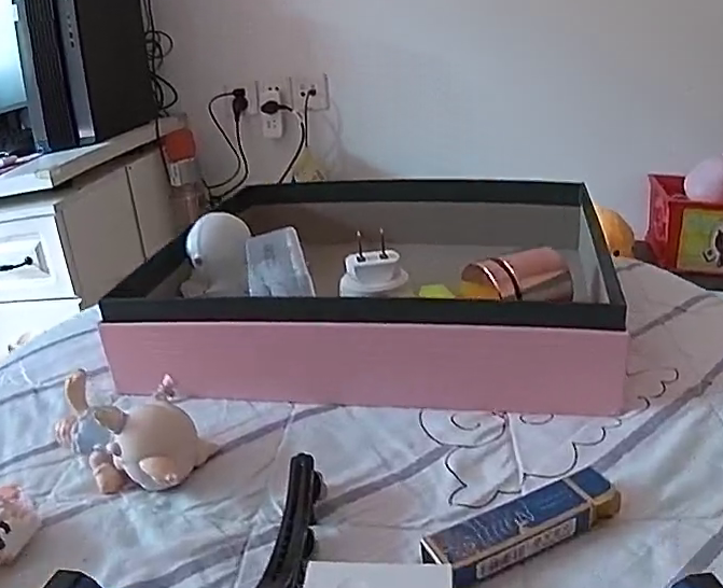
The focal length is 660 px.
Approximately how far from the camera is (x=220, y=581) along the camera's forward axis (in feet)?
0.755

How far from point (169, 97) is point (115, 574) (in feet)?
5.018

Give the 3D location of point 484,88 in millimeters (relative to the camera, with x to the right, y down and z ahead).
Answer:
(269, -465, 1425)

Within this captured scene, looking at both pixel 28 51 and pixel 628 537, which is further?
pixel 28 51

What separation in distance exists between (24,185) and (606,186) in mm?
1227

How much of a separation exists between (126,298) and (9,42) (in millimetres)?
1448

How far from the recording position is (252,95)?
1.538m

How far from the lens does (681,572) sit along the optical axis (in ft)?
0.682

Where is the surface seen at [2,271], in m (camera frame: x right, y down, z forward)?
(-0.729, -0.067, 1.217)

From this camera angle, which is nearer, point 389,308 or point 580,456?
point 580,456

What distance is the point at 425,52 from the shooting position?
4.664 feet

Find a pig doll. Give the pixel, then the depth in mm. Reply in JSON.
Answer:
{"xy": [134, 446], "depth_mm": 275}

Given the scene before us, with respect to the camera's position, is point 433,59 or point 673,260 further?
point 433,59

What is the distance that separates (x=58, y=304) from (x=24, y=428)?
973 millimetres

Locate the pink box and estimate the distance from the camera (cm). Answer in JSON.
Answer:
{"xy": [360, 354], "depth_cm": 32.8}

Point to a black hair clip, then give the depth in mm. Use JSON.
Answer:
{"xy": [289, 548], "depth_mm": 227}

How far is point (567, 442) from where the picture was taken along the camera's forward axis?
0.290 metres

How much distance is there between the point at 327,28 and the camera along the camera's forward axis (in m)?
1.442

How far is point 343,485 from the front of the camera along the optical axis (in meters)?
0.281

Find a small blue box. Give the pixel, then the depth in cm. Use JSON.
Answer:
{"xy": [520, 526], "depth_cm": 22.8}

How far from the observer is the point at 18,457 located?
313 mm
